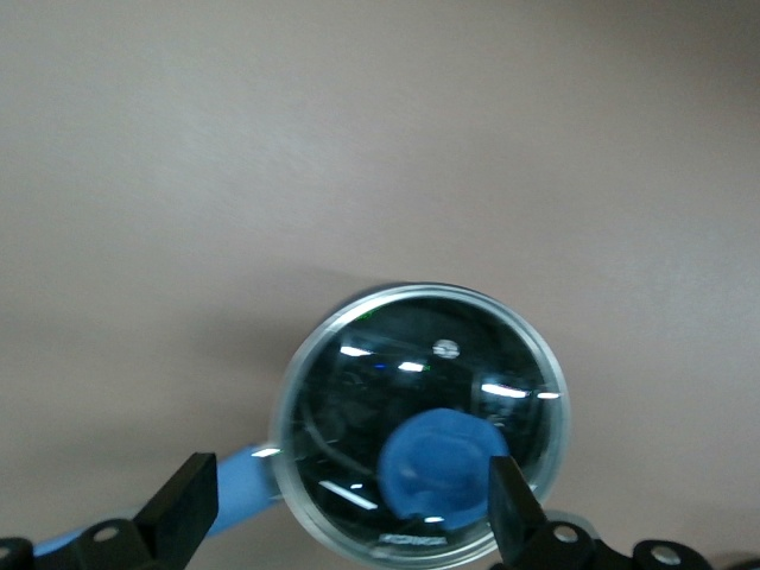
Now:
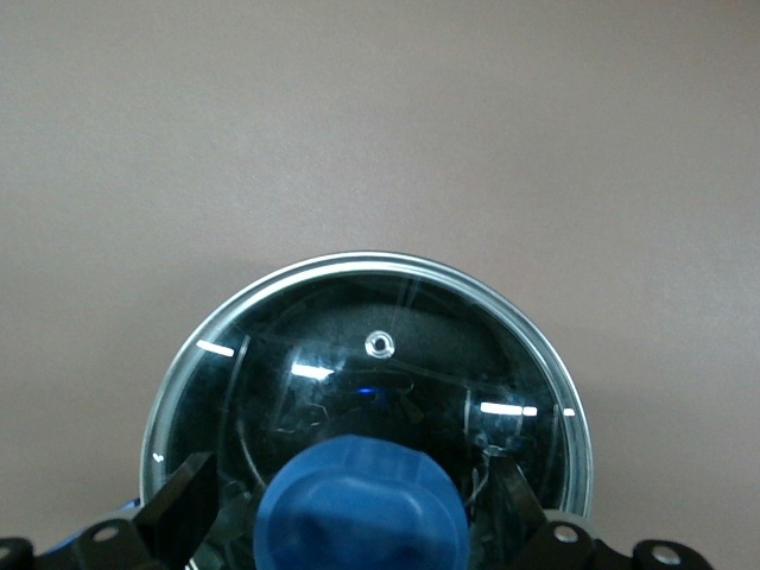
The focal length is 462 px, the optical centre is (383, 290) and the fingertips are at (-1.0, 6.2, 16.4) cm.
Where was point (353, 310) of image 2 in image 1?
[425, 319]
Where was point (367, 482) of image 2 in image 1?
[449, 437]
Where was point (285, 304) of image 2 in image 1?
[382, 313]
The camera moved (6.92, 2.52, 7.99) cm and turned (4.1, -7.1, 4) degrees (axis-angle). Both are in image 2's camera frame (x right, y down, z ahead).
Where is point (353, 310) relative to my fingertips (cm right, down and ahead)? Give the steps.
Same point in image 1: (425, 319)
Lens distortion: small
With the camera's turn undone = (425, 319) rotated by (-4.1, 7.1, -4) degrees = (487, 348)
Parallax in x = 487 − 353 = 134 px
Pixels from centre = 487 − 383 = 104 px
Depth = (focal length × move right − pixels from centre × move ahead) / parallax = (462 × 6.92 − 104 × 7.99) / 134 = (3197.04 − 830.96) / 134 = 2366.08 / 134 = 17.7 cm
Right of the camera = (x − centre x) × depth / focal length = (353 − 383) × 17.7 / 462 = -1.1 cm
Down from the camera = (y − centre y) × depth / focal length = (310 − 290) × 17.7 / 462 = 0.8 cm
From the fingertips = (right, down, depth) − fingertips = (-1.1, 0.8, 17.7) − (-1.0, 6.2, 16.4) = (-0.1, -5.4, 1.3) cm
If I closed now, would that point be between the fingertips? no
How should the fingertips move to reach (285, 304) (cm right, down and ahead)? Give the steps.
Same point in image 1: (382, 313)
Lens distortion: small
With the camera's turn undone = (382, 313) rotated by (-4.1, 7.1, -4) degrees = (442, 345)
Parallax in x = 442 − 285 = 157 px
Pixels from centre = 442 − 383 = 59 px
Depth = (focal length × move right − pixels from centre × move ahead) / parallax = (462 × 6.92 − 59 × 7.99) / 157 = (3197.04 − 471.41) / 157 = 2725.63 / 157 = 17.4 cm
Right of the camera = (x − centre x) × depth / focal length = (285 − 383) × 17.4 / 462 = -3.7 cm
Down from the camera = (y − centre y) × depth / focal length = (304 − 290) × 17.4 / 462 = 0.5 cm
From the fingertips = (right, down, depth) − fingertips = (-3.7, 0.5, 17.4) − (-1.0, 6.2, 16.4) = (-2.7, -5.7, 1.0) cm
If I closed now, would that point be between the fingertips? no
